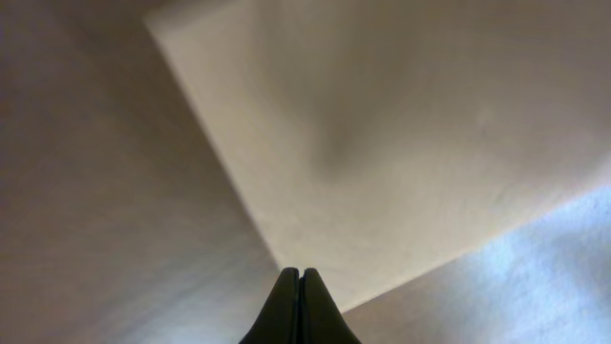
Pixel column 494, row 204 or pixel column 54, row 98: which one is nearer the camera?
pixel column 54, row 98
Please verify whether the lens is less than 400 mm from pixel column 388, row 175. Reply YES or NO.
YES
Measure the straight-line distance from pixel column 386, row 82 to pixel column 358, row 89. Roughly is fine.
21 mm
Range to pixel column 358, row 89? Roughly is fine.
220 mm
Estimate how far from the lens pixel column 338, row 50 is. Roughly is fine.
213 mm
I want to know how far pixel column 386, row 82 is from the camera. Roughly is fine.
221 mm
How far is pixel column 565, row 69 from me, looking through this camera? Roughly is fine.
233 mm
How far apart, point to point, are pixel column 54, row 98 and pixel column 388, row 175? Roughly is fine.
237 mm
